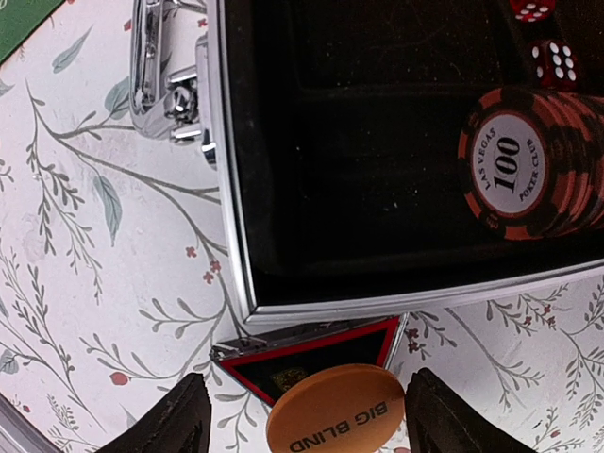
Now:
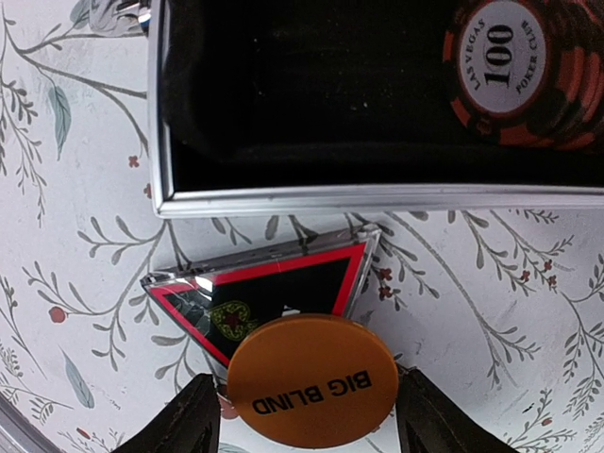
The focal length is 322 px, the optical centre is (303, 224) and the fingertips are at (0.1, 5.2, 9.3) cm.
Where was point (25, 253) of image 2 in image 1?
[83, 326]
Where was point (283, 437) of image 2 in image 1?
out of view
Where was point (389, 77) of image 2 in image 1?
[414, 177]
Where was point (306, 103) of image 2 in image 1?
[345, 206]
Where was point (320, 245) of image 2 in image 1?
[362, 321]
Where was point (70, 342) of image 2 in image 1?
[132, 401]
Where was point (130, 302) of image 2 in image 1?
[194, 368]
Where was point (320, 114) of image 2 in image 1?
[358, 217]
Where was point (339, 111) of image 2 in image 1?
[374, 214]
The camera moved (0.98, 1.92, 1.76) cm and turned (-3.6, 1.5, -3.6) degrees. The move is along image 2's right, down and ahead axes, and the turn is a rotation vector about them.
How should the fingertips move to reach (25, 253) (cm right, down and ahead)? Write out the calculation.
In image 1: (83, 326)
Lens distortion: too large to triangulate
Depth: about 9.5 cm
Right of the camera: about -11.1 cm
Down from the camera: about 1.2 cm
Offset = (right, down, depth) - fingertips = (-11.1, 1.2, 9.5) - (0.1, 5.2, 9.3) = (-11.2, -4.0, 0.2) cm
Between the fingers? no
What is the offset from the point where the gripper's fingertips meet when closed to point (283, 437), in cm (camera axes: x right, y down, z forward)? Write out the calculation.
In image 1: out of view, so can't triangulate
Depth: about 8.4 cm
Right of the camera: about -0.6 cm
Down from the camera: about 6.5 cm
Offset = (right, down, depth) - fingertips = (-0.6, 6.5, 8.4) - (0.1, 5.2, 9.3) = (-0.7, 1.3, -0.9) cm
Between the fingers? yes
